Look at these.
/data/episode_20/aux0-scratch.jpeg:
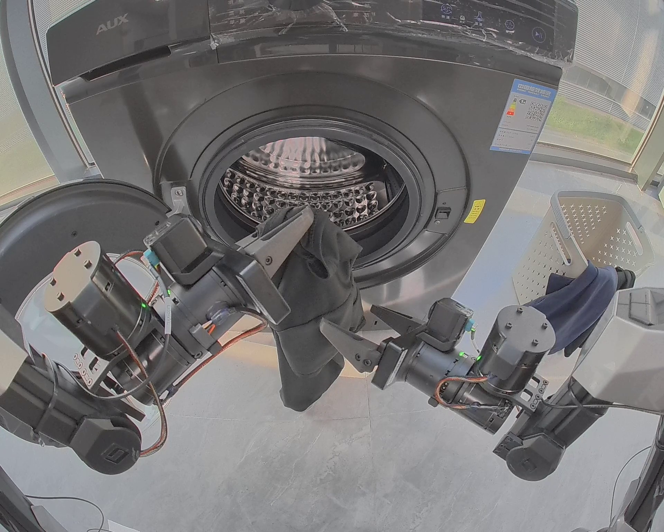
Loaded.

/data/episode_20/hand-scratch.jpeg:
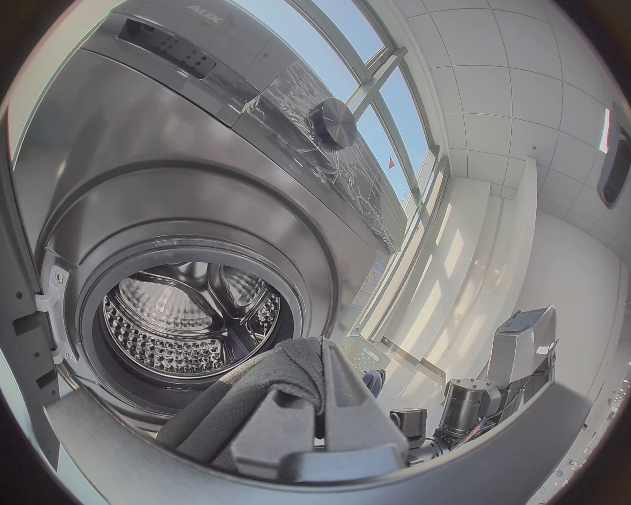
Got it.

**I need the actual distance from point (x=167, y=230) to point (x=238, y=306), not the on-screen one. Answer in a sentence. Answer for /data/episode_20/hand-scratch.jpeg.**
They're about 464 millimeters apart.

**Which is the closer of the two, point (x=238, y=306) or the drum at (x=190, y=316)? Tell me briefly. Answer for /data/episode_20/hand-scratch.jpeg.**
The drum at (x=190, y=316).

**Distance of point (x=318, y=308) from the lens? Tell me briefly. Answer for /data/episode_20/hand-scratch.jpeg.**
Around 282 millimeters.

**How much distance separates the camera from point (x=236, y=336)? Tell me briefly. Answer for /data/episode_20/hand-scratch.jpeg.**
Depth: 449 millimeters.

